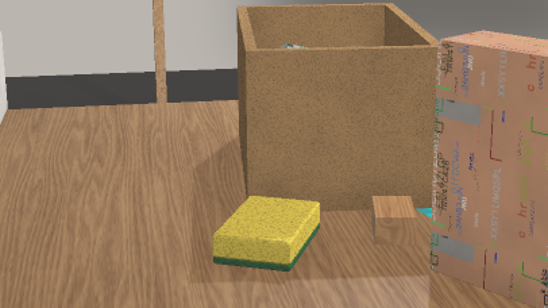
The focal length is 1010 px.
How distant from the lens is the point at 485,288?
0.863 meters

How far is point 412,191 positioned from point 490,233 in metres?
0.208

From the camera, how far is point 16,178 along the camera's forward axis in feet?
3.807

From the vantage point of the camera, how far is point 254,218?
0.952 meters

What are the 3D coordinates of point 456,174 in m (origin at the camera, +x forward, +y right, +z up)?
(0.860, 0.155, -0.018)

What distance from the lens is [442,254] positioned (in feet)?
2.923

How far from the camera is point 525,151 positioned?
80.3 cm

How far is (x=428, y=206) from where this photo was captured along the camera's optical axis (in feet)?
3.462

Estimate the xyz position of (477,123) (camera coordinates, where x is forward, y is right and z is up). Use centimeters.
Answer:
(83.3, 16.7, 2.5)

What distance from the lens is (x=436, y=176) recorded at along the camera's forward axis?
34.52 inches

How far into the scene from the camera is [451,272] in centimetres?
88.7

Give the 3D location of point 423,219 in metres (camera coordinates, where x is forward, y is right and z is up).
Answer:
(1.026, 0.151, -0.066)

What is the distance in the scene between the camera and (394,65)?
1009 mm
